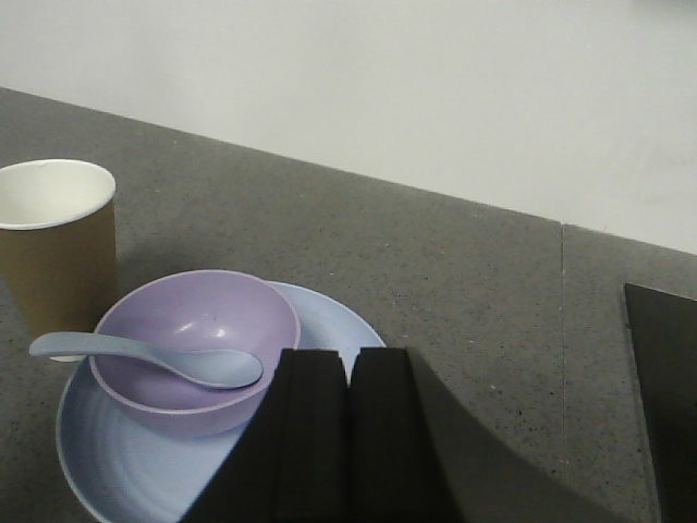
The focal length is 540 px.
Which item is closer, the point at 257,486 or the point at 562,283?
the point at 257,486

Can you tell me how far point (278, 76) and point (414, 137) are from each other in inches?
7.20

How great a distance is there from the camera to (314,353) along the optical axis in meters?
0.11

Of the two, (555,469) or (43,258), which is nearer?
(43,258)

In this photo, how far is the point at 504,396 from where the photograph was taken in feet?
1.36

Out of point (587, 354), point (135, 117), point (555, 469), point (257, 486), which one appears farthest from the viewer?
point (135, 117)

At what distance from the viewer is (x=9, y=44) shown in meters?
0.77

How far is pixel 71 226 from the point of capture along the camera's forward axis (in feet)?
1.11

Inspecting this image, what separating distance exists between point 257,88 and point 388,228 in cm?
25.4

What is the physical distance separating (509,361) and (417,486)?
39.2 centimetres

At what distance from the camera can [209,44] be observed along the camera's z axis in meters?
0.67

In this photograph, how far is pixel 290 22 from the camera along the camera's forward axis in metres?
0.62

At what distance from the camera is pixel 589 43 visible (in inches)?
21.43

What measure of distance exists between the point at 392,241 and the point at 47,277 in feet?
1.08

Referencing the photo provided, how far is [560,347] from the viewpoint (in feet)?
1.53

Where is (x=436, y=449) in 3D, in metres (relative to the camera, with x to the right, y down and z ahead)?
(0.012, 0.029, 0.078)

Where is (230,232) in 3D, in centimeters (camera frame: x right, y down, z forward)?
(-12.7, -1.3, 56.1)

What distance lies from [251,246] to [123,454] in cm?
24.8

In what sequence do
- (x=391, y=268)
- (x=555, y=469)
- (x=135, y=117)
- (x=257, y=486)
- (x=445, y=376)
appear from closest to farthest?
(x=257, y=486), (x=555, y=469), (x=445, y=376), (x=391, y=268), (x=135, y=117)

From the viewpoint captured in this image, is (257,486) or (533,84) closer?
(257,486)

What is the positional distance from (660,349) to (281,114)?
488 millimetres

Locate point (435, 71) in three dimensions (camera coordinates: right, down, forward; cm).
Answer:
(9.1, -19.2, 60.1)

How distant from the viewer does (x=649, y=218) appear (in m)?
0.61
